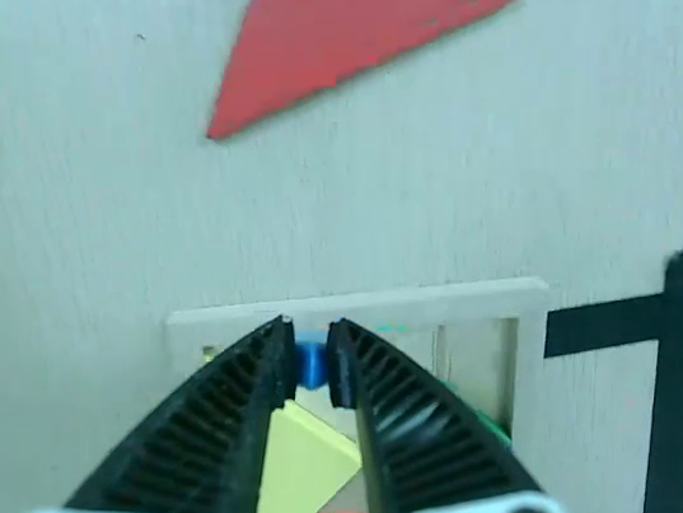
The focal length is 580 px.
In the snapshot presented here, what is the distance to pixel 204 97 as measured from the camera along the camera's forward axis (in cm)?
16.6

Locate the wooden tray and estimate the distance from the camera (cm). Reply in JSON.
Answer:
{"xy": [369, 303], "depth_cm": 18.8}

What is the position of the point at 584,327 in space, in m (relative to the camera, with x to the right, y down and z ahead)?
(0.088, 0.026, 0.208)

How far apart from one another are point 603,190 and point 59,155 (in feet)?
0.56

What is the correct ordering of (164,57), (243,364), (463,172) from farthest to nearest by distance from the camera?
1. (463,172)
2. (164,57)
3. (243,364)

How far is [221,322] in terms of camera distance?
0.18 m

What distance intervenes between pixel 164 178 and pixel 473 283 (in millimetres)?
104

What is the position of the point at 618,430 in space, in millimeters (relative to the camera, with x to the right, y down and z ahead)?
(109, 68, 225)

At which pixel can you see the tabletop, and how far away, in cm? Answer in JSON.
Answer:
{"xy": [78, 192], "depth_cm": 16.9}

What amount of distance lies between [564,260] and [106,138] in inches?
5.95

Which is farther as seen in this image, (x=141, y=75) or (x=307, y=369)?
(x=141, y=75)

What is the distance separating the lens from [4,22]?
154mm

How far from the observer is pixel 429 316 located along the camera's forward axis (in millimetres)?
195

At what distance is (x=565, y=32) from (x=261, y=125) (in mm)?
95

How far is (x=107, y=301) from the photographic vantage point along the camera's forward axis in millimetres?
181

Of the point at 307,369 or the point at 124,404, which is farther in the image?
the point at 124,404

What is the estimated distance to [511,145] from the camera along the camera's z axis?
183 mm

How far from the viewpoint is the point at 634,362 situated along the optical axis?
0.22 meters

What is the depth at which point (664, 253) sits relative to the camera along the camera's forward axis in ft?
0.67
